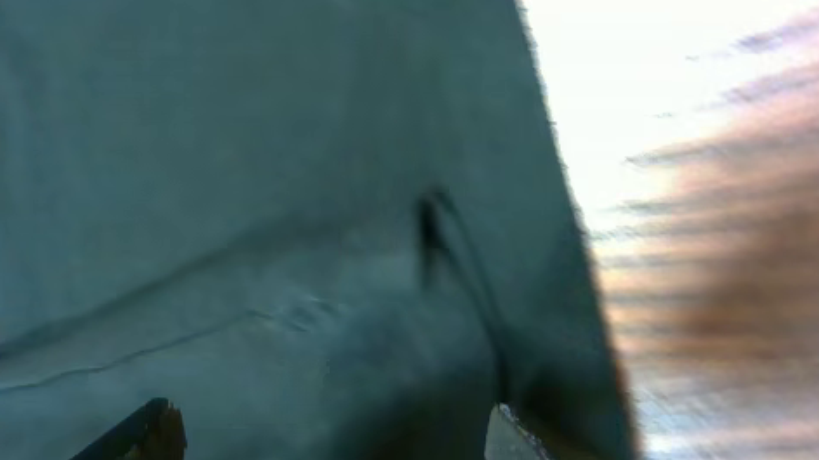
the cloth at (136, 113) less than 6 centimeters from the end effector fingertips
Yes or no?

no

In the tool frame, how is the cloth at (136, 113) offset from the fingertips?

left 6.2 centimeters, then up 3.0 centimeters, then forward 10.0 centimeters

